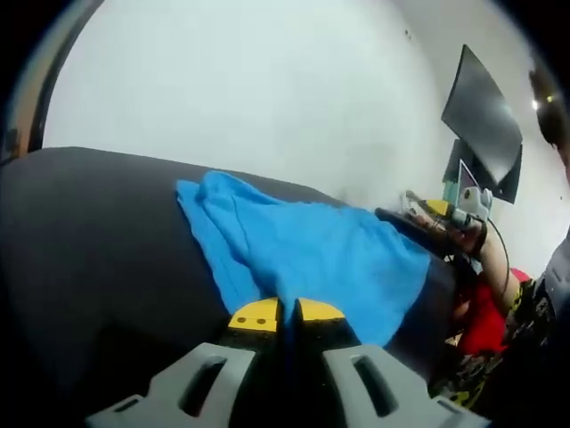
Q1. camera to the spot at pixel (317, 197) distance pls
(Unit: millimeters)
A1. 648

Q2. camera to the spot at pixel (256, 201) distance pls
(Unit: millimeters)
A2. 270

Q3. camera to the spot at pixel (184, 78) distance pls
(Unit: millimeters)
A3. 404

Q4. camera to the spot at pixel (295, 233) distance pls
(Unit: millimeters)
A4. 216

Q5. camera to the spot at pixel (194, 194) distance pls
(Unit: millimeters)
A5. 219

Q6. camera to the spot at pixel (354, 273) distance pls
(Unit: millimeters)
A6. 184

Q7. depth of the spot at pixel (271, 78)
(Unit: millimeters)
A7. 554

